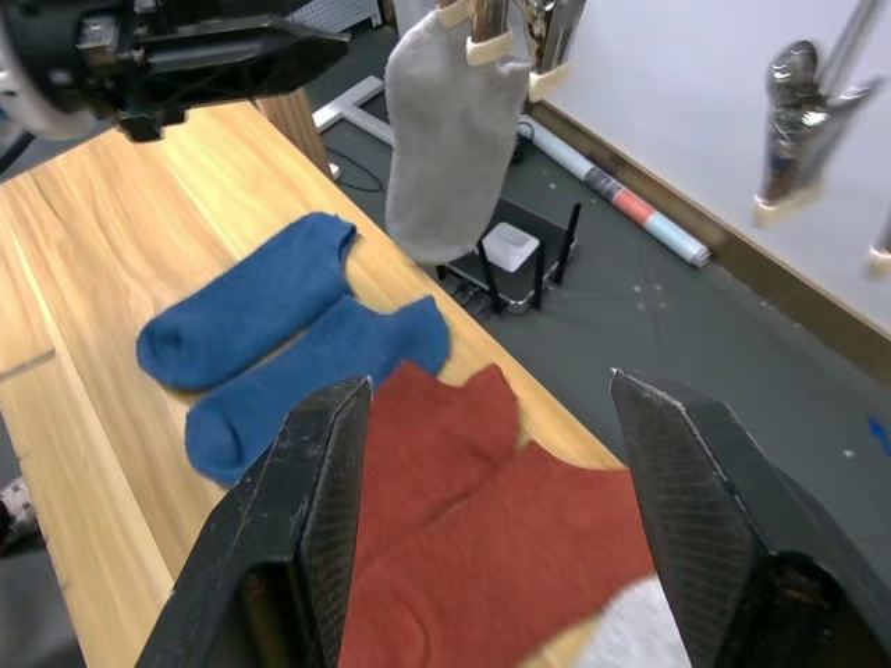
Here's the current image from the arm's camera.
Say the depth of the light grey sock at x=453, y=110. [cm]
~30.6 cm.
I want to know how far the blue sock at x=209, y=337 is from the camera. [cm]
~37.7 cm.
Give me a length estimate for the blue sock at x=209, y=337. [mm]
~176 mm.
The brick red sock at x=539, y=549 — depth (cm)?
~29.0 cm.
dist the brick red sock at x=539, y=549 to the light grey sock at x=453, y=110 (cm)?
~24.7 cm.
